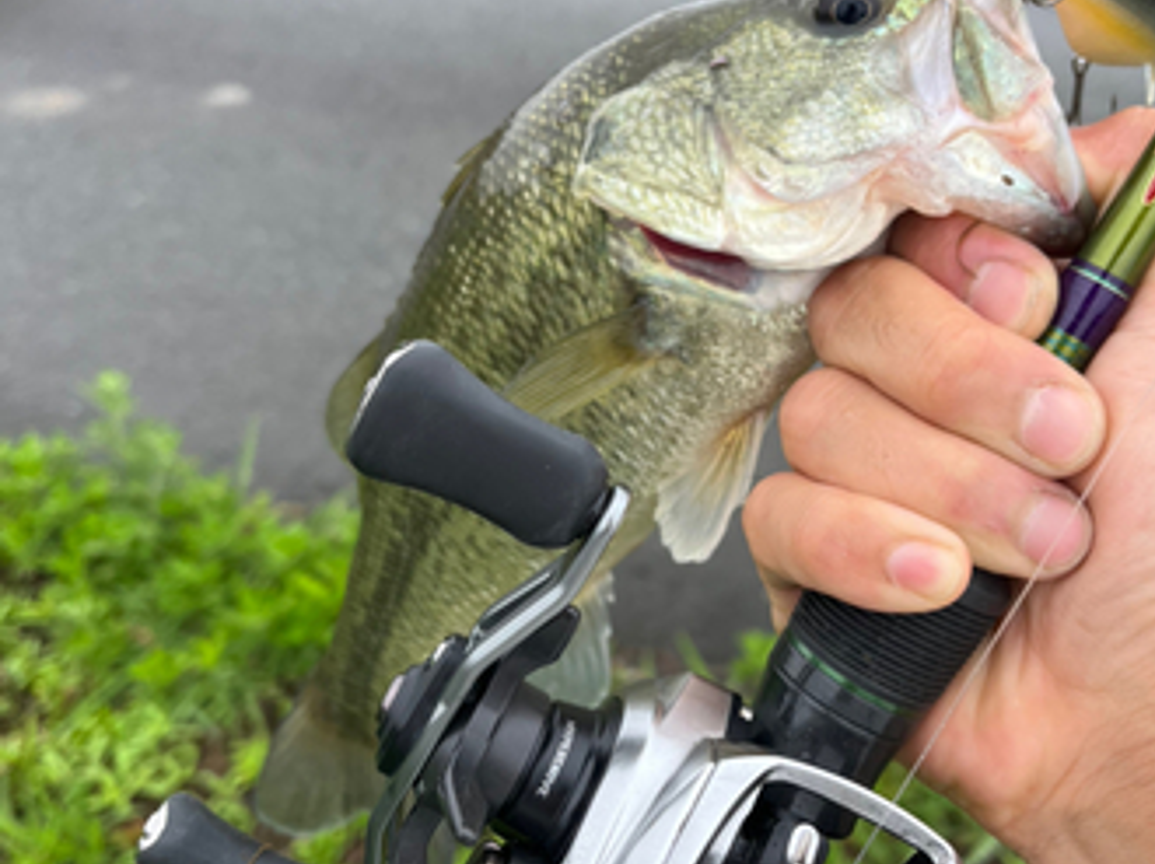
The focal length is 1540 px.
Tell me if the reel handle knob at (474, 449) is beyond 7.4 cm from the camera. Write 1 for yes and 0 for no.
1
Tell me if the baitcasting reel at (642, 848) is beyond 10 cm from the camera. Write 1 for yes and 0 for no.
1
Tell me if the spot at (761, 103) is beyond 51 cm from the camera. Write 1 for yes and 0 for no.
0
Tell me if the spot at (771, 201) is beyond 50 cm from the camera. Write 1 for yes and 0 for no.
0
